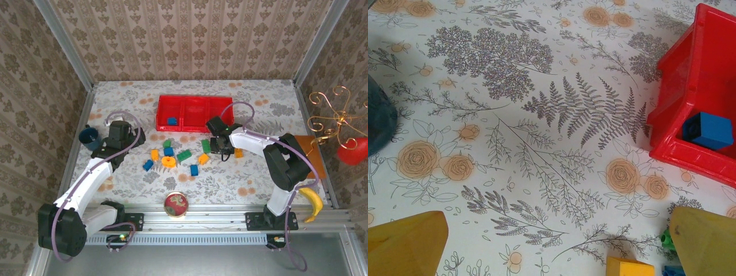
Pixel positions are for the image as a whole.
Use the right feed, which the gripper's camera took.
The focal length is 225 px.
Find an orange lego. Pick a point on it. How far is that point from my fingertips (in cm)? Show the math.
Where the fingertips would meet: at (558, 220), depth ≈ 9.4 cm
Orange lego: at (629, 267), depth ≈ 19.0 cm
Ahead = object depth - fingertip depth = 19.0 - 9.4 = 9.6 cm
Right of the fingertips ≈ 6.3 cm
Down from the fingertips ≈ 7.6 cm
Straight-line distance = √(ahead² + right² + down²) = √(9.6² + 6.3² + 7.6²) = 13.8 cm
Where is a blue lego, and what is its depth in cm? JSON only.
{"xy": [707, 130], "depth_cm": 24.9}
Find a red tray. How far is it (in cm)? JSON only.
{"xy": [707, 69], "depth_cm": 31.0}
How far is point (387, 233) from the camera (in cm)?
7.3
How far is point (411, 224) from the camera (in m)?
0.080
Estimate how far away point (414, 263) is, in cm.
7.5
